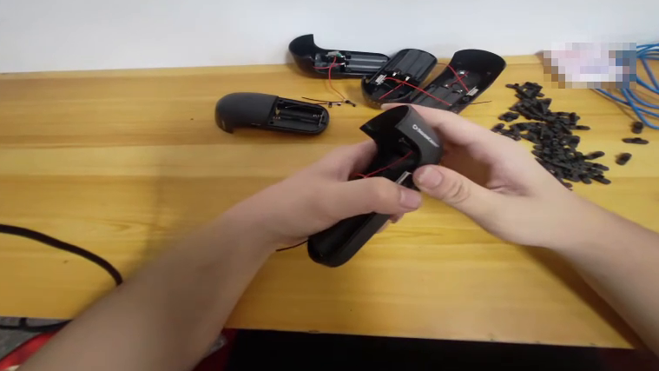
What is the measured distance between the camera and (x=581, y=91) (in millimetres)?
309

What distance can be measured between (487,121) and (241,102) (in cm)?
28.4

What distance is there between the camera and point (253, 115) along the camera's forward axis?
0.976 feet

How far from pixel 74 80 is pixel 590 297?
0.674 meters

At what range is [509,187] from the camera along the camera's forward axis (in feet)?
0.551

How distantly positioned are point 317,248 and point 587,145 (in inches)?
12.40

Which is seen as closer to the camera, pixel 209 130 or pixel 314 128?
pixel 314 128

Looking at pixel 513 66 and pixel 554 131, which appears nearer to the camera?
pixel 554 131

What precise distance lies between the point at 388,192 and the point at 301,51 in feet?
0.963

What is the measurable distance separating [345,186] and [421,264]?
0.514 ft

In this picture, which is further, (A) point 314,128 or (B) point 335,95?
(B) point 335,95

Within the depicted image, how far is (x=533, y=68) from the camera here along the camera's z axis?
332 mm

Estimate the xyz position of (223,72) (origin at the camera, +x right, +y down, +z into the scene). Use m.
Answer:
(-0.156, -0.215, 0.369)

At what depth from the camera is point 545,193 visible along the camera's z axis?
0.534 ft

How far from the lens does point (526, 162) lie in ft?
0.530

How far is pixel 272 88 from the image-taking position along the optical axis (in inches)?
13.85

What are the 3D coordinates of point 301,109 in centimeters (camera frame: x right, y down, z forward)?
(-3.5, -12.2, 32.1)

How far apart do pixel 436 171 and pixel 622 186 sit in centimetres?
25.1

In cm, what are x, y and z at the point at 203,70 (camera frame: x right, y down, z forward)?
(-18.7, -22.3, 37.4)

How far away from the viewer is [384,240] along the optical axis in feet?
0.883

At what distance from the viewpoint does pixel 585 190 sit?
270mm
